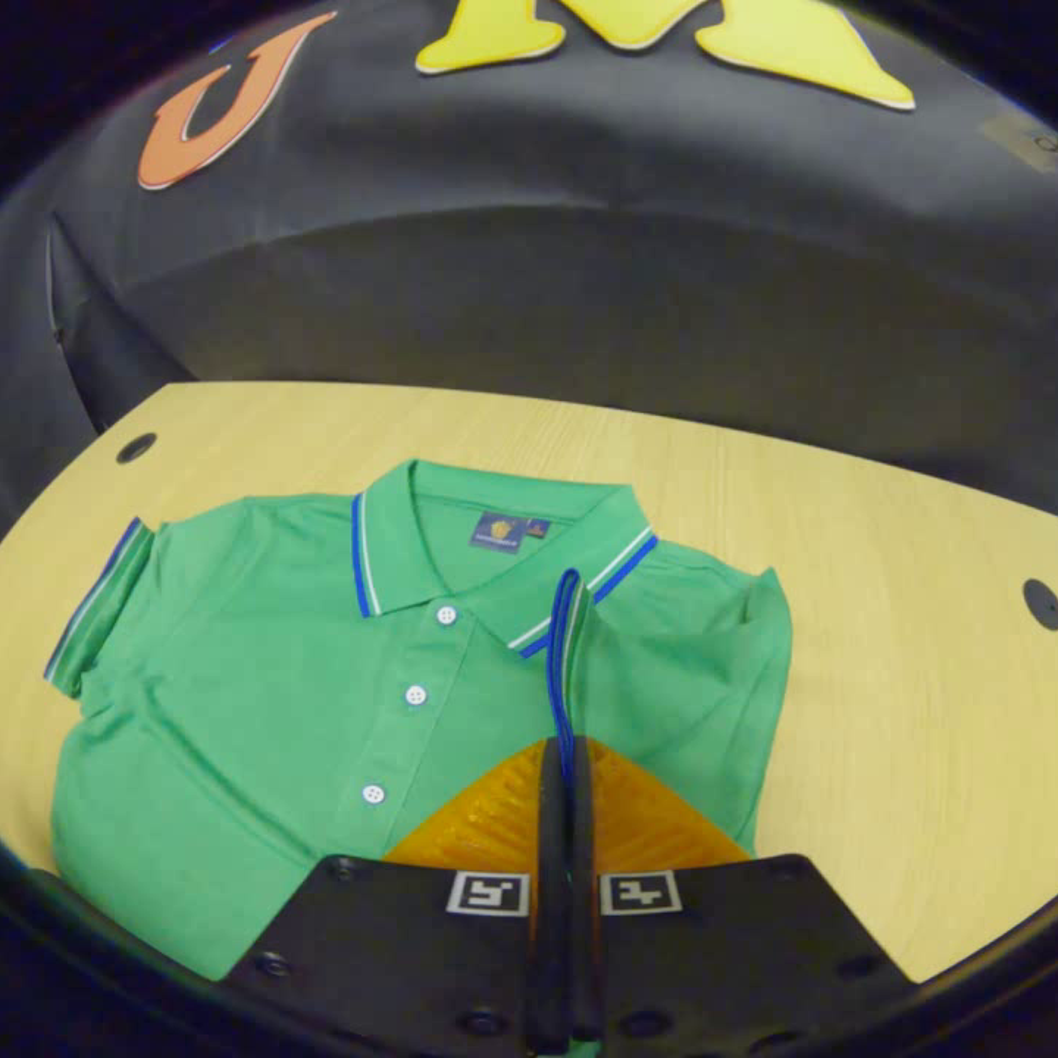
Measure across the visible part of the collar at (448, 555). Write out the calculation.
Physical span ~ 14.9 cm
Edges: (353, 543), (624, 577)
Apparent span = sqrt((624 - 353)**2 + (577 - 543)**2) = 273 px
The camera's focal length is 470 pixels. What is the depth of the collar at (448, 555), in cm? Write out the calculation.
Depth = focal length * physical span / apparent span = 470 * 14.9 / 273 = 25.7 cm
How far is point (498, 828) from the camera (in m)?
0.09
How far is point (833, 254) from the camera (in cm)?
21.4
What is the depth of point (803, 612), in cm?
23.0
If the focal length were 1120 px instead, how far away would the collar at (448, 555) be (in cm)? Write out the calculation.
Depth = focal length * physical span / apparent span = 1120 * 14.9 / 273 = 61.1 cm
